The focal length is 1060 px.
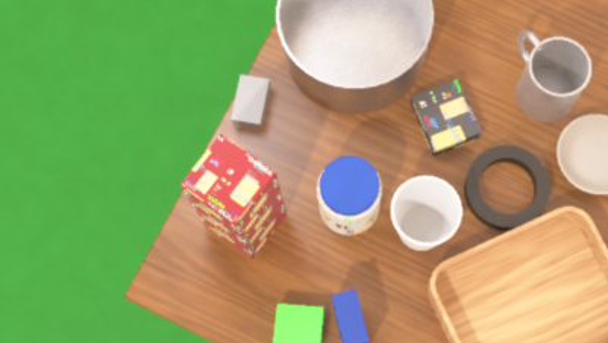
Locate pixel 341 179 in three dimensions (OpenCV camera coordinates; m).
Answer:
(0.046, 0.010, 1.289)

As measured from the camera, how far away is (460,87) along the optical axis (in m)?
1.402

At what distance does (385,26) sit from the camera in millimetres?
1457

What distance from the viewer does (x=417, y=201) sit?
137.0 centimetres

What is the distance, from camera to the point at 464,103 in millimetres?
1396

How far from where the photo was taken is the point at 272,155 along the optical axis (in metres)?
1.420

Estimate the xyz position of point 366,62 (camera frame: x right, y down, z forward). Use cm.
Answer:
(8.5, -14.8, 144.4)

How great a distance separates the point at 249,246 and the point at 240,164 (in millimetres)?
155

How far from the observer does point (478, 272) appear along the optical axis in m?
1.365

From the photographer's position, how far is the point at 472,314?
1352 millimetres

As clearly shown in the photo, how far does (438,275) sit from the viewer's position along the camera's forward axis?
1367 mm

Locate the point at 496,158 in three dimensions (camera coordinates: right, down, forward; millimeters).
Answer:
(252, -16, 1382)

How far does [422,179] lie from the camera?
130.3 centimetres
